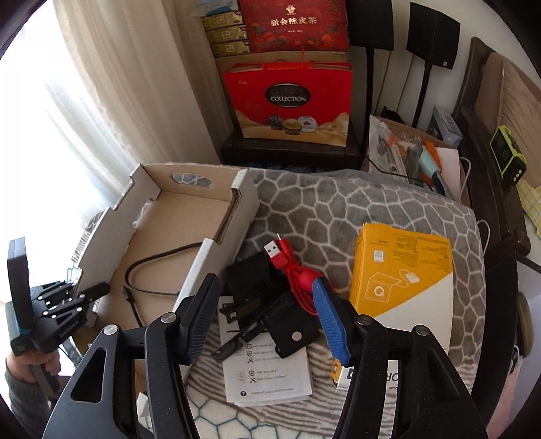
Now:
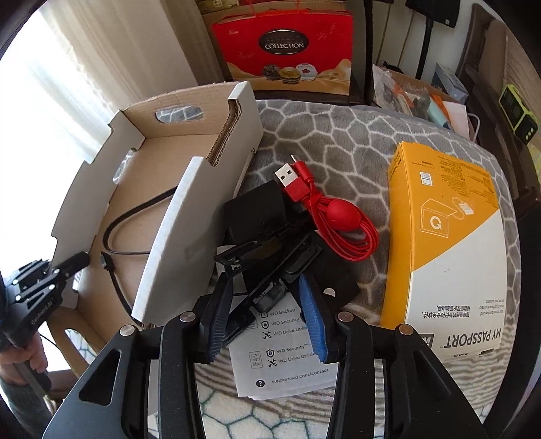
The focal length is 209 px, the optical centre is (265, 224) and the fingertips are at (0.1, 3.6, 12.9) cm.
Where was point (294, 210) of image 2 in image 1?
[277, 273]
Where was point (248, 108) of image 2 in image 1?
[247, 191]
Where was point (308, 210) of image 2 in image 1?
[287, 275]
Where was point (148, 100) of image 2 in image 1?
[166, 164]
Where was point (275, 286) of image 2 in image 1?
[258, 325]
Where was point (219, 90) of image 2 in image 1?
[225, 171]
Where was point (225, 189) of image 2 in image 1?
[227, 256]
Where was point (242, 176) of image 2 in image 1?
[241, 243]
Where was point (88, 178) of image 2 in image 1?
[112, 222]
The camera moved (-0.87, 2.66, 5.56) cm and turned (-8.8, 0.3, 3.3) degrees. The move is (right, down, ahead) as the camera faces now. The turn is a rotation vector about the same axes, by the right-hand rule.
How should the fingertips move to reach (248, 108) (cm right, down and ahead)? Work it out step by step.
Same point in image 1: (247, 191)
Lens distortion: too large to triangulate
Estimated depth: about 14.3 cm
Right of the camera: about -1.3 cm
Down from the camera: about -8.9 cm
Offset = (right, down, depth) - fingertips = (-1.3, -8.9, 14.3) - (0.1, 3.6, 12.9) = (-1.4, -12.5, 1.4) cm
Would the fingertips close on that exact spot? no
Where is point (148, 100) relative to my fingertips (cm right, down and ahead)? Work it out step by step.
Same point in image 1: (166, 164)
Lens distortion: too large to triangulate
Estimated depth: about 16.6 cm
Right of the camera: about -12.3 cm
Down from the camera: about -13.1 cm
Offset = (right, down, depth) - fingertips = (-12.3, -13.1, 16.6) - (0.1, 3.6, 12.9) = (-12.4, -16.7, 3.7) cm
Would the fingertips close on that exact spot? no
